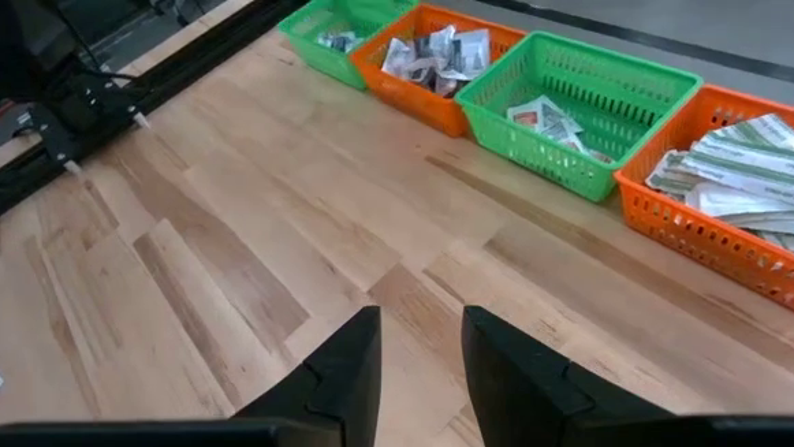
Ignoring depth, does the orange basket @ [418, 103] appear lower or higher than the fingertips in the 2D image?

In the 2D image, the orange basket @ [418, 103] appears higher than the fingertips.

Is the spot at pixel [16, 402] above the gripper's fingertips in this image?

No.

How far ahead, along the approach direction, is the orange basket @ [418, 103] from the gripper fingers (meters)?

Estimated 0.353 metres.

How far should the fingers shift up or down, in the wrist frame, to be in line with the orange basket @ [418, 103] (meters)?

A correction of 0.034 metres up.

